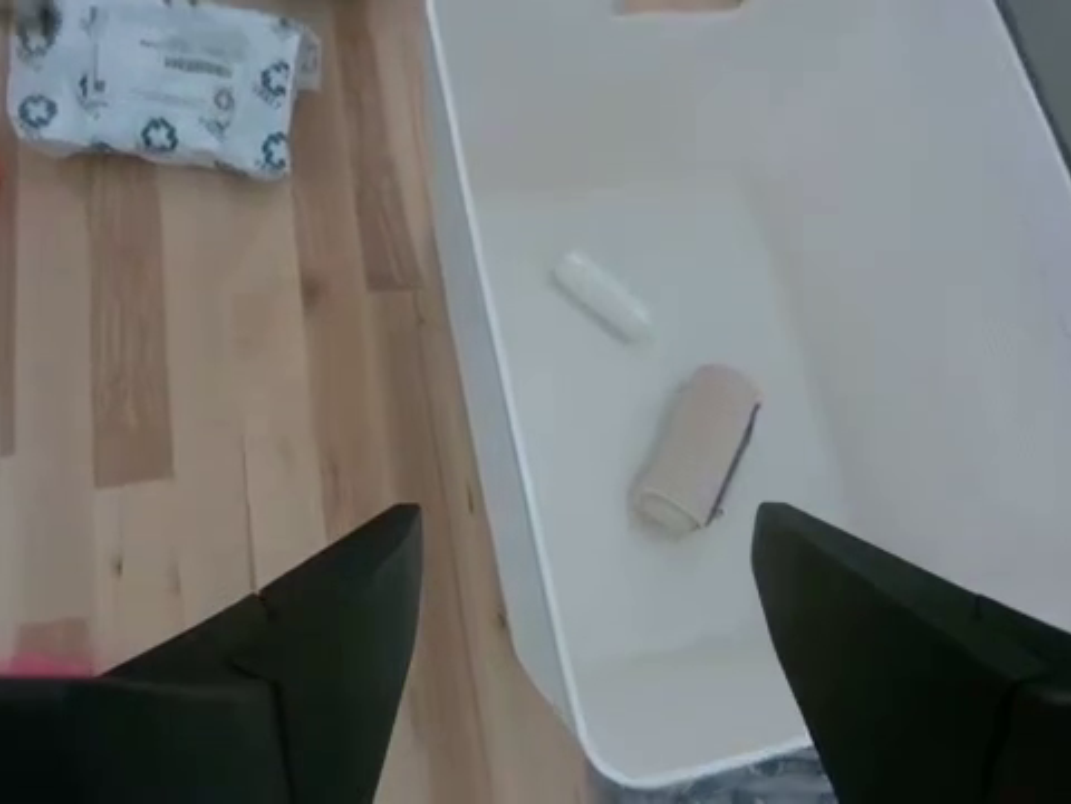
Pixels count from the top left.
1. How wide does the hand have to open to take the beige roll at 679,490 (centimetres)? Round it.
5 centimetres
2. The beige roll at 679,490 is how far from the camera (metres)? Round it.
0.46 metres
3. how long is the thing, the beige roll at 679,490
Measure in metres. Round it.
0.12 metres
